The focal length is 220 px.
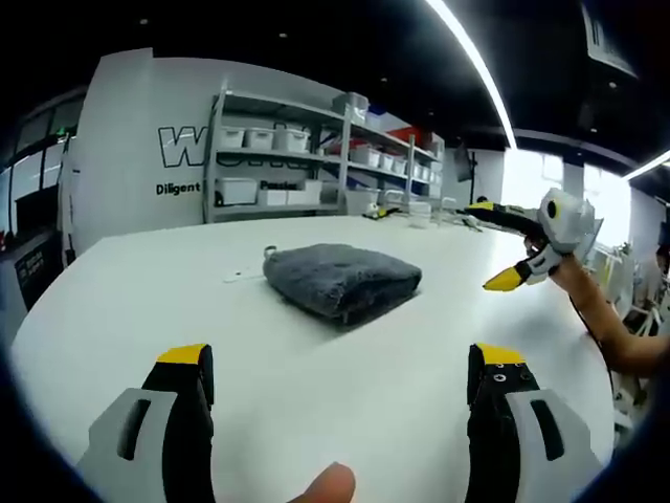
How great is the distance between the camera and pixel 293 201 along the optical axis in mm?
2401

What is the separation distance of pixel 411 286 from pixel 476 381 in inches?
10.00

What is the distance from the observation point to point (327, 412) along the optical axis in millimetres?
133

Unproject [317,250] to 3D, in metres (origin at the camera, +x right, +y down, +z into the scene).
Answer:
(-0.034, 0.000, 0.351)

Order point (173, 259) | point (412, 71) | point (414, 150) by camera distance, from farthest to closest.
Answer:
point (414, 150), point (412, 71), point (173, 259)

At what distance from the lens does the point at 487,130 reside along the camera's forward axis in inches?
156.75

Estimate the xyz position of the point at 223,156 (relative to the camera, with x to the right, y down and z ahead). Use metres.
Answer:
(-1.303, -1.063, 2.097)

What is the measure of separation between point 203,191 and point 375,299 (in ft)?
8.255

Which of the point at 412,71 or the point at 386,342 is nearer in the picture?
the point at 386,342

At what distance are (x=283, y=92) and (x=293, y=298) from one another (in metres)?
3.116

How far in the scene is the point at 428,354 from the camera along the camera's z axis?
201mm

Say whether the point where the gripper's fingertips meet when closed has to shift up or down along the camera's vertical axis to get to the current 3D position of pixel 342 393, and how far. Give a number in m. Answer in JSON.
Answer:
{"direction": "down", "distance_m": 0.064}

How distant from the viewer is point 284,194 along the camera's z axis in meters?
2.248

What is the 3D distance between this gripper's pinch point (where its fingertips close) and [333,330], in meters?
0.122

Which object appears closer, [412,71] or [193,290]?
[193,290]

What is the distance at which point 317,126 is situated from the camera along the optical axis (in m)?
2.836

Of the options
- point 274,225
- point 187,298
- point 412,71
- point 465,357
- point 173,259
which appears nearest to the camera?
point 465,357

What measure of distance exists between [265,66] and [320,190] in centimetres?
194.6

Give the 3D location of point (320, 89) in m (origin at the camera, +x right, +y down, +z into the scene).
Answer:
(-0.281, -2.459, 2.730)

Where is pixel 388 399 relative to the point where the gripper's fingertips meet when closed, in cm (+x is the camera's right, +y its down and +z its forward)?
(4.3, 6.9, 2.3)

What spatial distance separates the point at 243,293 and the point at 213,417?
0.208m

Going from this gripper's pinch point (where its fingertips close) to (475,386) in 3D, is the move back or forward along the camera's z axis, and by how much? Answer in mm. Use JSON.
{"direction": "back", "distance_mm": 47}

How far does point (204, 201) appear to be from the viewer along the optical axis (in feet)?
7.007

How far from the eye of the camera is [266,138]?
1986mm

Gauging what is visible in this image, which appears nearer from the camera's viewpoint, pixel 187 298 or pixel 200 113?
pixel 187 298

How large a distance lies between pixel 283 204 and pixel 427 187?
374.1 centimetres

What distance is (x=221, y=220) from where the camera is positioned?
2257mm
